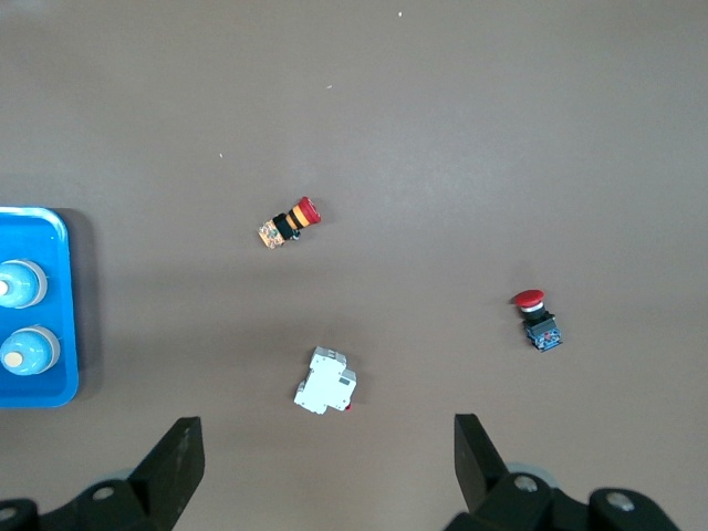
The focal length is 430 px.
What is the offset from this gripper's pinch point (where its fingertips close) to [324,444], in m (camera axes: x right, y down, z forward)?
(-0.035, 0.193, 0.447)

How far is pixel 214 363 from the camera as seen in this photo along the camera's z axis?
593 mm

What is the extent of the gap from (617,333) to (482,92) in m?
0.38

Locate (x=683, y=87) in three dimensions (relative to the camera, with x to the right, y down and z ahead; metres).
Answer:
(0.429, -0.236, 0.557)

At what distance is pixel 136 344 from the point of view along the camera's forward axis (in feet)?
1.93

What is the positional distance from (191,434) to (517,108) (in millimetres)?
560

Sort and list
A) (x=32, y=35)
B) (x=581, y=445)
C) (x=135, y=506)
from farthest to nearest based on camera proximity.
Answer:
(x=581, y=445) > (x=32, y=35) > (x=135, y=506)

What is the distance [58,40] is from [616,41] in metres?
0.72

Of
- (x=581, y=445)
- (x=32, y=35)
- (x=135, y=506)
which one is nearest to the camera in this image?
(x=135, y=506)

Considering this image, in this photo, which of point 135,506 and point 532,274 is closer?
point 135,506

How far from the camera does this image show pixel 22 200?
0.56 meters

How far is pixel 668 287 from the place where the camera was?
590 mm

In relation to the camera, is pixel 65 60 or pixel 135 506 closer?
pixel 135 506

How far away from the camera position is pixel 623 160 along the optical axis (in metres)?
0.57

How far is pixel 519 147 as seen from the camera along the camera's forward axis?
1.849ft

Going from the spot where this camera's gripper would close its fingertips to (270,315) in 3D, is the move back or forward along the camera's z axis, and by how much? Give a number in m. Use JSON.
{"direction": "forward", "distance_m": 0.422}

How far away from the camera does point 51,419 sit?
59.8 centimetres

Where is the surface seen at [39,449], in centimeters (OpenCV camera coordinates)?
(-45.1, 26.0, 60.3)

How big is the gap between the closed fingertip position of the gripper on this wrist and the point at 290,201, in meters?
0.44

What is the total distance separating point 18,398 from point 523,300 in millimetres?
682

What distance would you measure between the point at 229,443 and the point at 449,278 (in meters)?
0.39

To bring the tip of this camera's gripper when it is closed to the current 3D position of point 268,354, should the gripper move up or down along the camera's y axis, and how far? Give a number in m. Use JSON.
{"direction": "down", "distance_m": 0.061}

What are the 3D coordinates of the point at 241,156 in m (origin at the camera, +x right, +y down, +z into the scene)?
(-0.150, -0.145, 0.559)

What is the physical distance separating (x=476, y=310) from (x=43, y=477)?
66.0 cm

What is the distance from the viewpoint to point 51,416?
23.53 inches

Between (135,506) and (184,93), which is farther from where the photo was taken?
(184,93)

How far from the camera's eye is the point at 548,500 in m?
0.10
